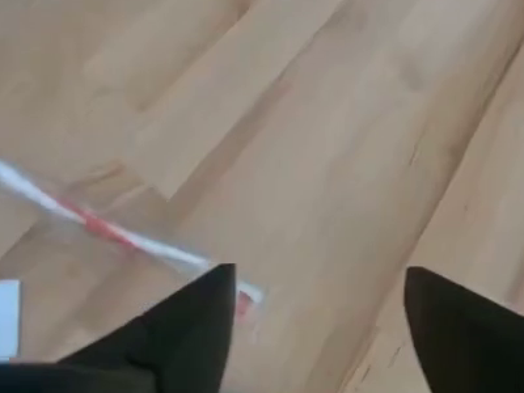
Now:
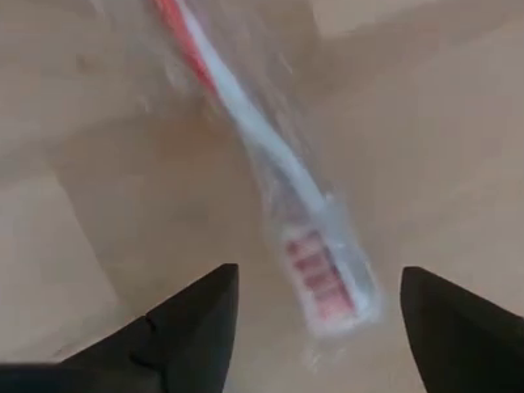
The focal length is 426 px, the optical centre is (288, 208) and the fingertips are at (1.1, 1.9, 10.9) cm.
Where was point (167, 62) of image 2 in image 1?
[108, 246]
